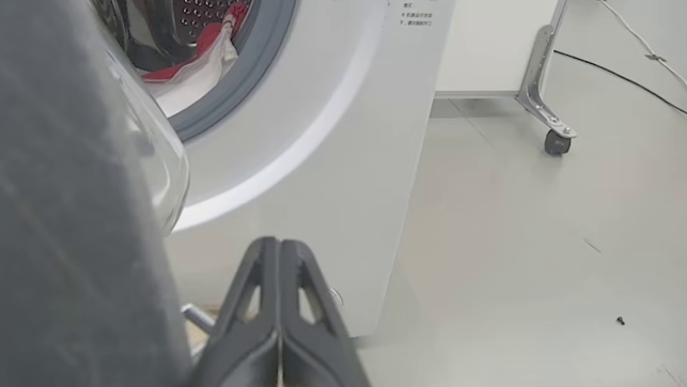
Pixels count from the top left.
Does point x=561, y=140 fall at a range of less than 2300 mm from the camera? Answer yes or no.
yes
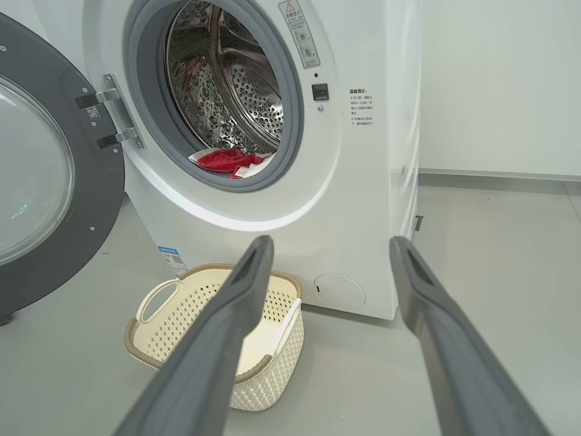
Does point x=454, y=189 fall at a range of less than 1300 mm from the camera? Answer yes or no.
yes
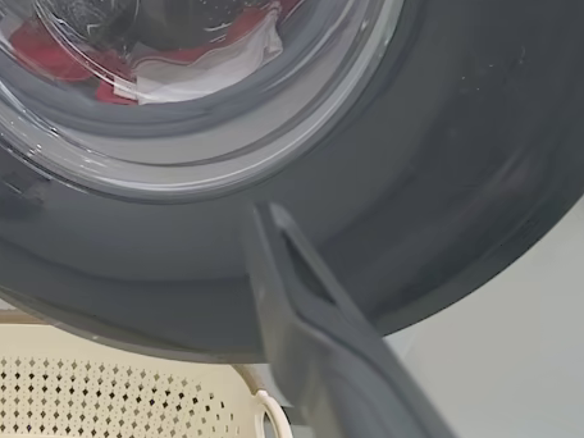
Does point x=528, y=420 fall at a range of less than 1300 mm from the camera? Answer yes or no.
yes
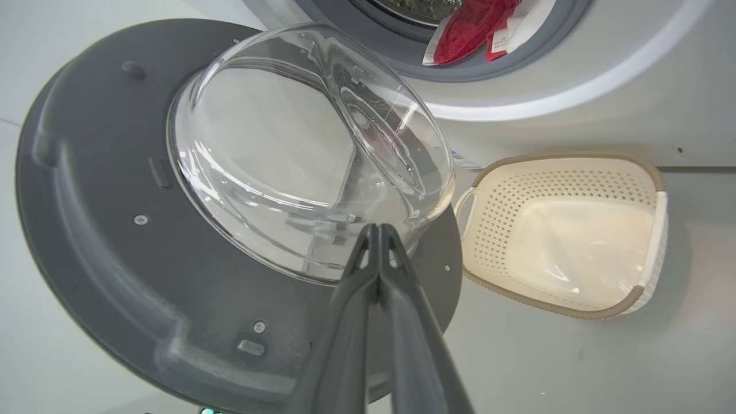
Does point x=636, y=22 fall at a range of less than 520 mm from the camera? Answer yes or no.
yes
